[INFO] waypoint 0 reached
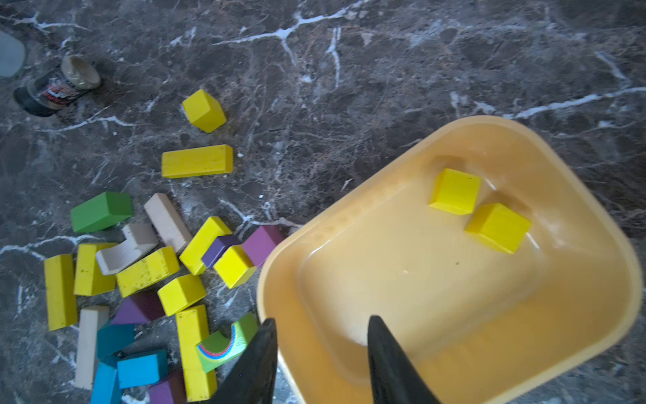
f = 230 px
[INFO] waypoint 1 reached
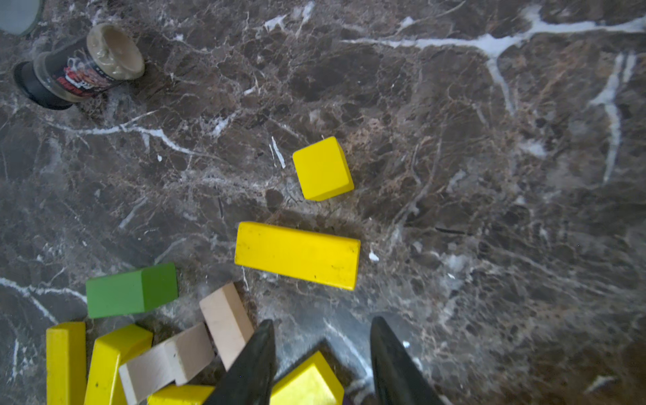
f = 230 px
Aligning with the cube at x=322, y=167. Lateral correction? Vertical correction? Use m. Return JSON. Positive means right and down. {"right_m": -0.001, "down_m": -0.042}
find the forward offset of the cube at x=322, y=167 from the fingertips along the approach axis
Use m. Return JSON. {"estimate_m": 0.071}
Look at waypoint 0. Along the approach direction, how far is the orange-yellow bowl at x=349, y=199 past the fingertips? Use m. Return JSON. {"estimate_m": 0.099}
